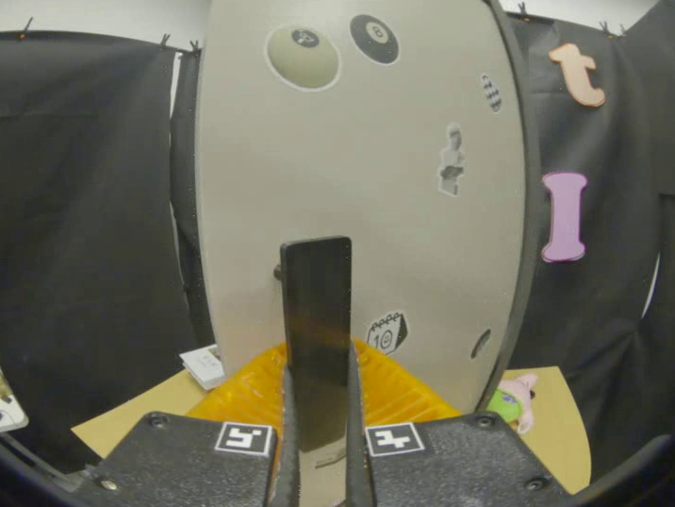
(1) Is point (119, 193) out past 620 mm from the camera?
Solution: Yes.
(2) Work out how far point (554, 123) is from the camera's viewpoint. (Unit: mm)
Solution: 626 mm.
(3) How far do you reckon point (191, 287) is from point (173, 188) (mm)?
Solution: 472 mm.
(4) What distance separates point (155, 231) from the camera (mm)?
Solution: 991 mm.
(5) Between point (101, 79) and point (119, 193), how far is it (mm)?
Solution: 502 mm.
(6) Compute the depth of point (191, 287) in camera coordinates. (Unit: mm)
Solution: 1160 mm.
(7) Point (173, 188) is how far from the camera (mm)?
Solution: 1030 mm.
